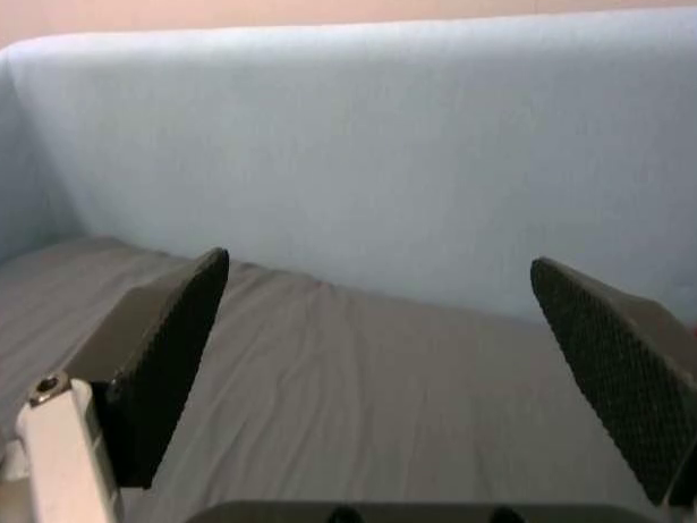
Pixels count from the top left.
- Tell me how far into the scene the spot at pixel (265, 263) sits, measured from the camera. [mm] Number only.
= 796
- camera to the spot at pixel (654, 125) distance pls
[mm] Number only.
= 529
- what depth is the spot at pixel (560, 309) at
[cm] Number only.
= 11.3
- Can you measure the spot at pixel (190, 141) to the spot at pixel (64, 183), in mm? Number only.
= 417
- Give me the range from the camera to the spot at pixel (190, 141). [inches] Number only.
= 29.9
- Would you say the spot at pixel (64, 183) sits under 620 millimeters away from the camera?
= nope
